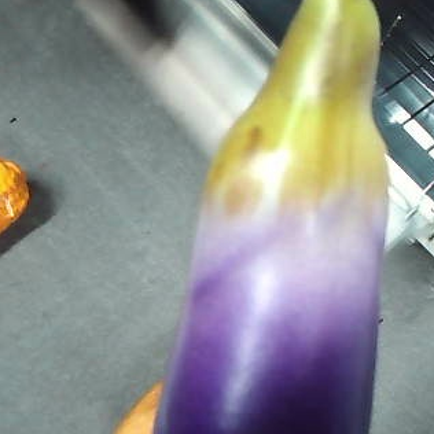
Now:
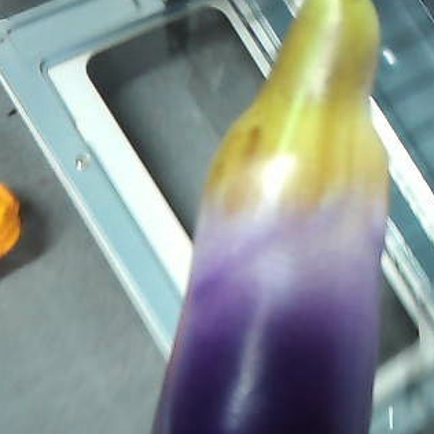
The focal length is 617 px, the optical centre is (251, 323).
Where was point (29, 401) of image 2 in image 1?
[55, 326]
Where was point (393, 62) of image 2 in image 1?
hidden
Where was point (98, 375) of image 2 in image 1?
[106, 300]
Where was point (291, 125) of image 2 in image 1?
moved
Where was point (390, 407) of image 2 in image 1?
hidden
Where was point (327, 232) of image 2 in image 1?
moved
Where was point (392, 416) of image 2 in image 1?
hidden
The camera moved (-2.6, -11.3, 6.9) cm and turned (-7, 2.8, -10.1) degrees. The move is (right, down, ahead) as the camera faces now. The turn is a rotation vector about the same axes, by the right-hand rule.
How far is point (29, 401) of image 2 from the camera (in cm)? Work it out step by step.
Match in image 1: (55, 326)
Lens distortion: small
With the camera's turn undone = (55, 326) rotated by (7, -2.8, 10.1) degrees = (28, 212)
Parallax in y = 212 − 401 = -189 px
Pixels from centre = 212 − 323 = -111 px
Depth = (focal length × move down − pixels from centre × move ahead) ÷ parallax = (617 × (-11.3) − (-111) × 6.9) ÷ (-189) = (-6972.1 − (-765.9)) ÷ (-189) = -6206.2 ÷ (-189) = 32.8 cm
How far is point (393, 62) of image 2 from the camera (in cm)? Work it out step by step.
Match in image 1: hidden, so can't triangulate
Estimated depth ≈ 37.6 cm
